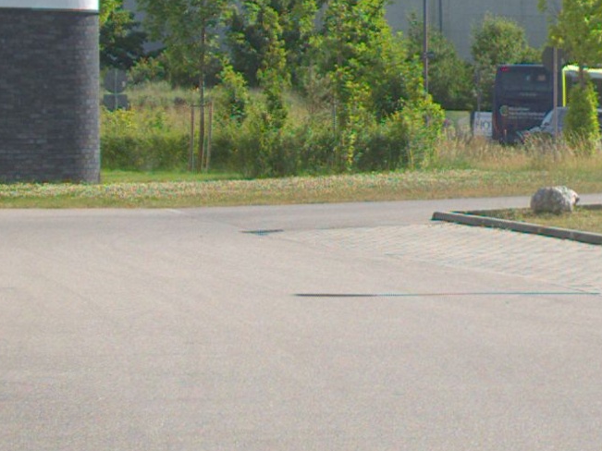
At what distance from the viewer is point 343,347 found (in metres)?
18.1

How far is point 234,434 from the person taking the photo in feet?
43.8

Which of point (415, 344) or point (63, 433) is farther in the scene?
point (415, 344)

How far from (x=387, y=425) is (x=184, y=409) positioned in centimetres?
97

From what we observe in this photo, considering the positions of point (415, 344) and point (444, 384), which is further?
point (415, 344)

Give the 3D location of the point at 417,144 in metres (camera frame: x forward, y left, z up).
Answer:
(54.66, -2.01, 1.39)

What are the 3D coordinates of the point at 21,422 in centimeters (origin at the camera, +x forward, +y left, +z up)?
(1372, 120, -85)

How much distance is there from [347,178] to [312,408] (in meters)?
33.1

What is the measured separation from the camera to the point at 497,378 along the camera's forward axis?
53.1ft

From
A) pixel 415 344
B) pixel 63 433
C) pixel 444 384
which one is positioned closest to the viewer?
pixel 63 433

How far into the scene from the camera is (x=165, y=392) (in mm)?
15126

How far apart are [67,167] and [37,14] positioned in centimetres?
253

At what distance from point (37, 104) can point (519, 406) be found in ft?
121

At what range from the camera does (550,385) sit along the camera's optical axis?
15786 mm

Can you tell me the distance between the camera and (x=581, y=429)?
13.9 m

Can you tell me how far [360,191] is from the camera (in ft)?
146

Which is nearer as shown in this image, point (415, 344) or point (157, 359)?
point (157, 359)

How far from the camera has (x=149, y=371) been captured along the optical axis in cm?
1617

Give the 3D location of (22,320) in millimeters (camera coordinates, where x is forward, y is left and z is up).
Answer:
(19750, 1727, -584)

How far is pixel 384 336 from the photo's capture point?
1898cm

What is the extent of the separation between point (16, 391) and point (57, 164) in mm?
36628

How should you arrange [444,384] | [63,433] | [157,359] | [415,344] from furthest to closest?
[415,344], [157,359], [444,384], [63,433]

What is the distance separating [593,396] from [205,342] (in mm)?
3476
